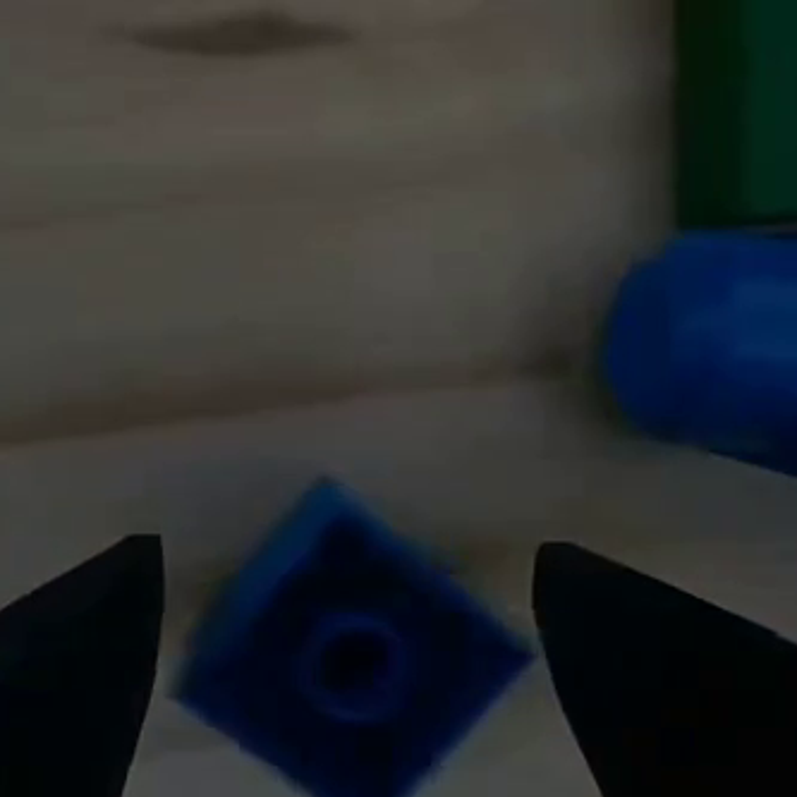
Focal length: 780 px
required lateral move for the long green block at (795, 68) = Right
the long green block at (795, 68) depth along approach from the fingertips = 0.009 m
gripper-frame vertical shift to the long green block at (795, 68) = 0.065 m up
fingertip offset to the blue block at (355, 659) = 0.002 m to the left; 0.004 m down; 0.015 m back
